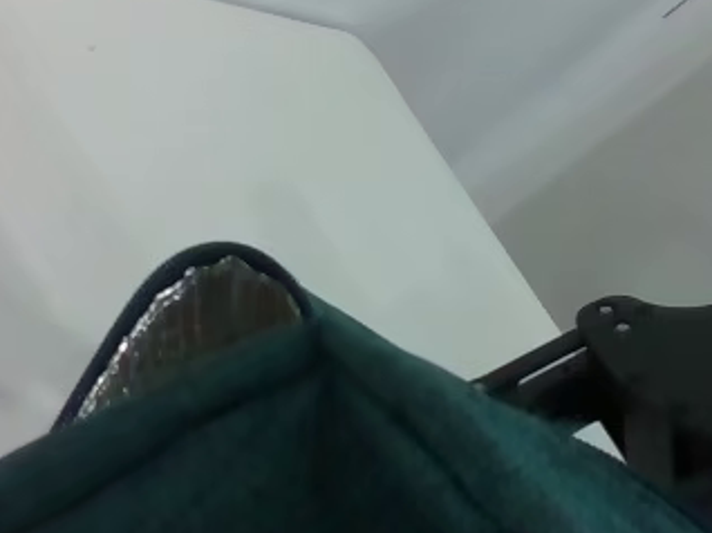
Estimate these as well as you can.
Need depth of the spot at pixel (668, 146) from the camera. Answer in centimeters. Digits only.
156.5
Say which is nearer to the lens: the spot at pixel (614, 198) or the spot at pixel (464, 337).
spot at pixel (464, 337)
which of the spot at pixel (417, 171) and the spot at pixel (130, 3) does the camera see from farther away
spot at pixel (417, 171)
Report the point-to-point distance between the spot at pixel (464, 337) and the spot at pixel (668, 146). Answer in centimeters. Digits only.
86.4
Length of the straight line joining the spot at pixel (672, 249) and the spot at pixel (34, 184), in centimeters? Digits only.
117.5
how far away is the spot at pixel (34, 184) from the camera in this shot
Answer in centimeters. Digits only.
51.5
Is the gap between the camera and the spot at pixel (672, 249) smaller than 300 centimetres? Write 1 for yes and 0 for no.
1
